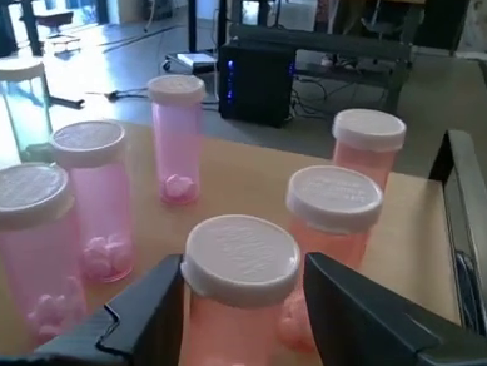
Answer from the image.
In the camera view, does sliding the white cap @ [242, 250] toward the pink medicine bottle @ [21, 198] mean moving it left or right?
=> Left.
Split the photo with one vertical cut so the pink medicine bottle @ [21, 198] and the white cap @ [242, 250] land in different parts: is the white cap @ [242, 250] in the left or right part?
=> Right.
